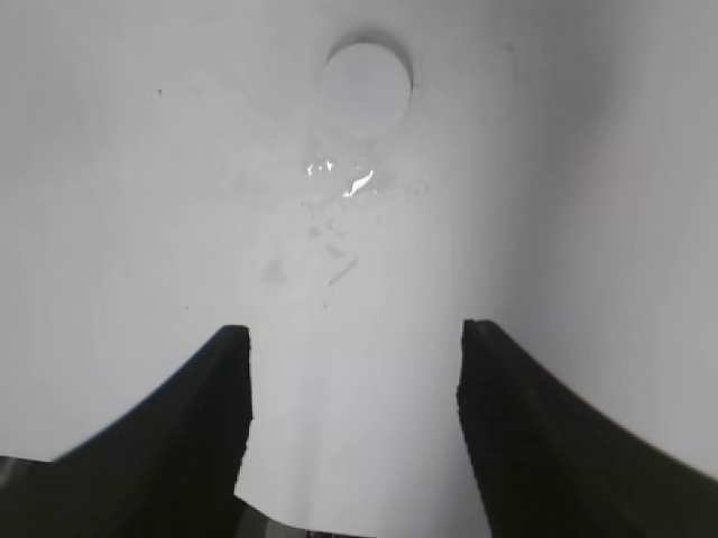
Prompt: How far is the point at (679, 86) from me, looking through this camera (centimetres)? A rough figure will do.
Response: about 23 centimetres

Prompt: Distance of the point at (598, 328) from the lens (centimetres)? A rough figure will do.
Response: about 27 centimetres

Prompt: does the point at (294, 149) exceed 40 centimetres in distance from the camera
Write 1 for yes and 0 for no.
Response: 0

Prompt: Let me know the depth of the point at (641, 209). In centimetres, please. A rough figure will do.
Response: about 24 centimetres

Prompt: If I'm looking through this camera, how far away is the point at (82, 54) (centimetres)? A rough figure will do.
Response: about 24 centimetres

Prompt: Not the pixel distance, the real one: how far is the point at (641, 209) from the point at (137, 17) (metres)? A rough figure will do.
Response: about 0.23 metres

